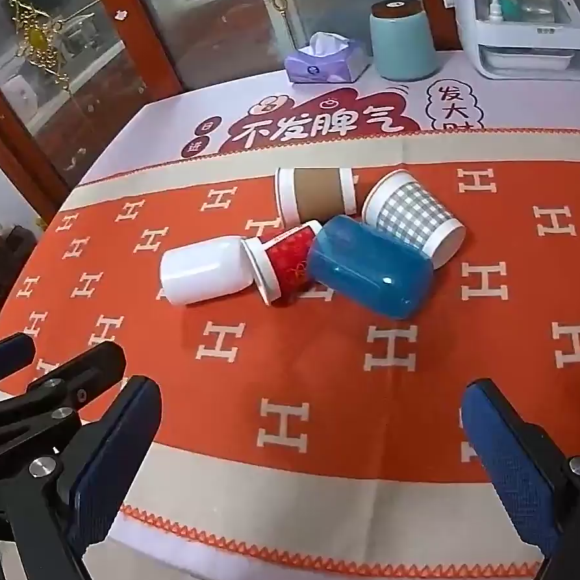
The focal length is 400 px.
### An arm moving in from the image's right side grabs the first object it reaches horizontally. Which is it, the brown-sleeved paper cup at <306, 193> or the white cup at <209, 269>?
The brown-sleeved paper cup

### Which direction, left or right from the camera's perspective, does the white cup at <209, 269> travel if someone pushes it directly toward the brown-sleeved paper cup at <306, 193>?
Right

